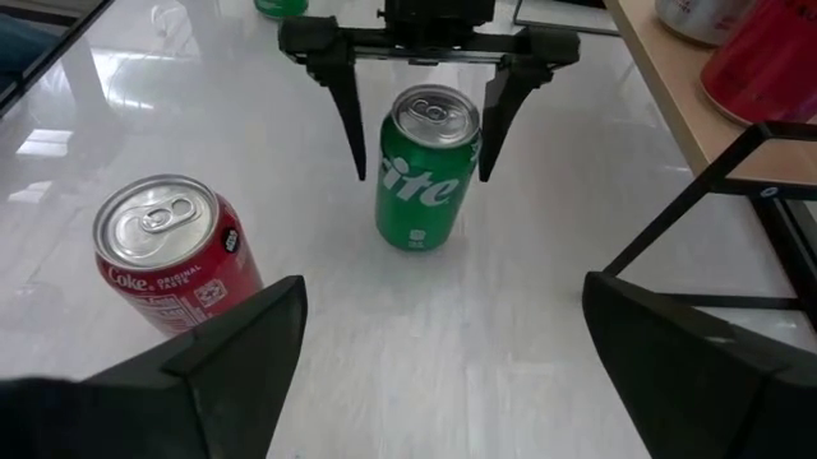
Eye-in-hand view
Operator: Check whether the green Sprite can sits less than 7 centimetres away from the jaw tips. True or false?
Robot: False
